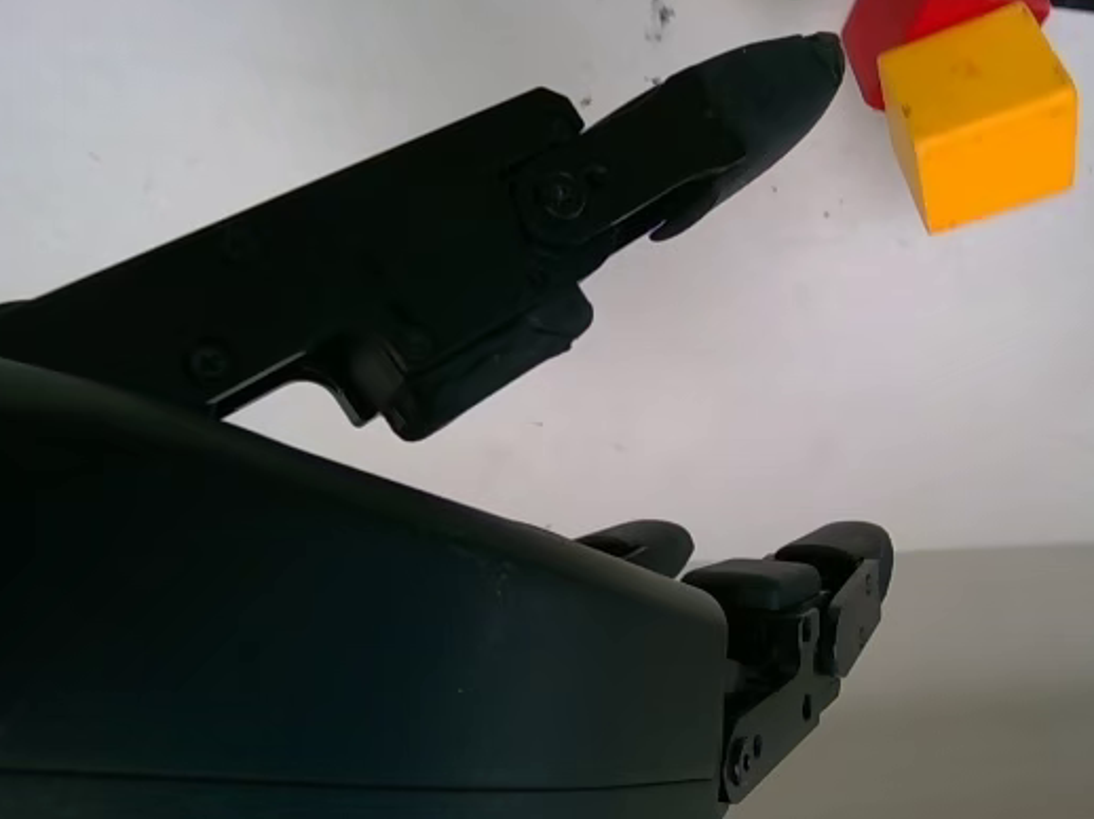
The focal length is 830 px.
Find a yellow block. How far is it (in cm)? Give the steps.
Position in the image: (978, 93)
Opposite edges: (951, 30), (1017, 205)
Size in pixels = sqrt((1017 - 951)^2 + (205 - 30)^2) = 187 px
True size: about 6.1 cm
Distance from the camera = focal length * true size / size in pixels = 830 * 6.1 / 187 = 27.1 cm
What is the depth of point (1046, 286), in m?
0.487
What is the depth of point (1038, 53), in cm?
25.1
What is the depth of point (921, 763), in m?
0.979
